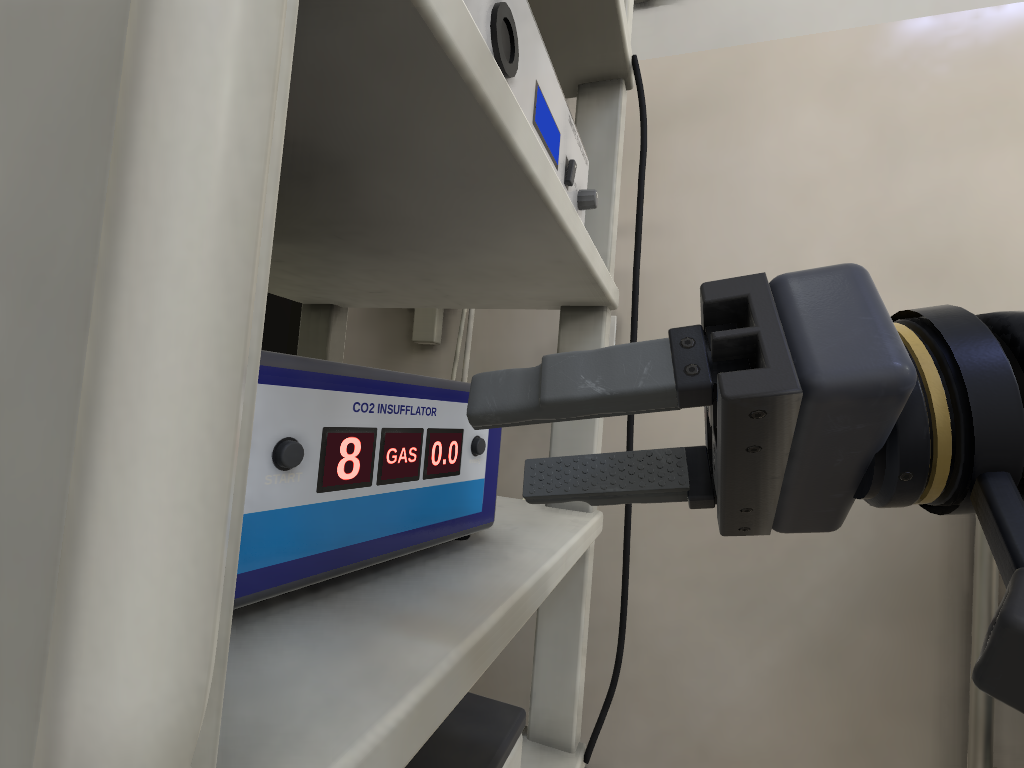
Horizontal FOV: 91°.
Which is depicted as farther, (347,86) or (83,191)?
(347,86)

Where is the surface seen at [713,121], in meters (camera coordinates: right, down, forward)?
(0.395, -0.515, 0.990)

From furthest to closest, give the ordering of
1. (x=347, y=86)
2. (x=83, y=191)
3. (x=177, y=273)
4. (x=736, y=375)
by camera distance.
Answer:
1. (x=347, y=86)
2. (x=736, y=375)
3. (x=83, y=191)
4. (x=177, y=273)

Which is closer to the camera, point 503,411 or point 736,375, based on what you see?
point 736,375

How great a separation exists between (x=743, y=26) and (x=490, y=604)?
1.17m

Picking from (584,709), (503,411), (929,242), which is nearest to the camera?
(503,411)

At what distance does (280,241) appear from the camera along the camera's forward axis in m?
0.46

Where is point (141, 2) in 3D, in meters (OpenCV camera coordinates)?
(-0.046, -0.047, 0.062)

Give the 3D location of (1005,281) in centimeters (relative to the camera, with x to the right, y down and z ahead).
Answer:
(80.0, -16.6, 81.9)

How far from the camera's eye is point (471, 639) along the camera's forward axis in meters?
0.25

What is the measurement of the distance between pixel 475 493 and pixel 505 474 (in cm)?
66.7

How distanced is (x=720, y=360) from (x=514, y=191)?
0.674 ft

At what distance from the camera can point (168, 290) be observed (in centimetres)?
6.0

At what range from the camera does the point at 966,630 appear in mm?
801

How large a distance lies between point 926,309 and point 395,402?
27.0 centimetres

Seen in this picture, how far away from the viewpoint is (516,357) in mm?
1090

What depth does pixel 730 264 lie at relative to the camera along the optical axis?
3.149 feet

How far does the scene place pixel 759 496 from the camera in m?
0.19

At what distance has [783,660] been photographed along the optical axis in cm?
88.2

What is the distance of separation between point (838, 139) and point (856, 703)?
0.98 meters

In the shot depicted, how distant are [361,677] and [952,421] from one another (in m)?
0.23

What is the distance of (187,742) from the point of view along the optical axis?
64mm

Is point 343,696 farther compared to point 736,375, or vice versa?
point 343,696
